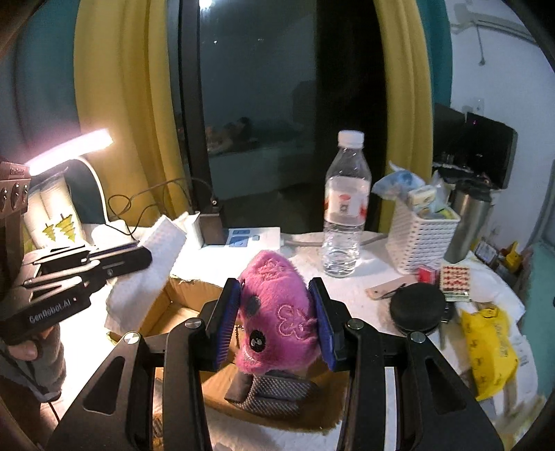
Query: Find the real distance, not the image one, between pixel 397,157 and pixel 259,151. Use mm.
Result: It comes to 555 mm.
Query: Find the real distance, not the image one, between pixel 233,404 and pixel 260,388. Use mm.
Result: It comes to 39 mm.
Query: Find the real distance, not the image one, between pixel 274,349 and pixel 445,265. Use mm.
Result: It comes to 327 mm.
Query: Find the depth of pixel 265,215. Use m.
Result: 0.98 m.
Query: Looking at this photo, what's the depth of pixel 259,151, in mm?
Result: It's about 797 mm away.
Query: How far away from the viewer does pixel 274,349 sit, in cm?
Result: Roughly 9 cm from the viewpoint.
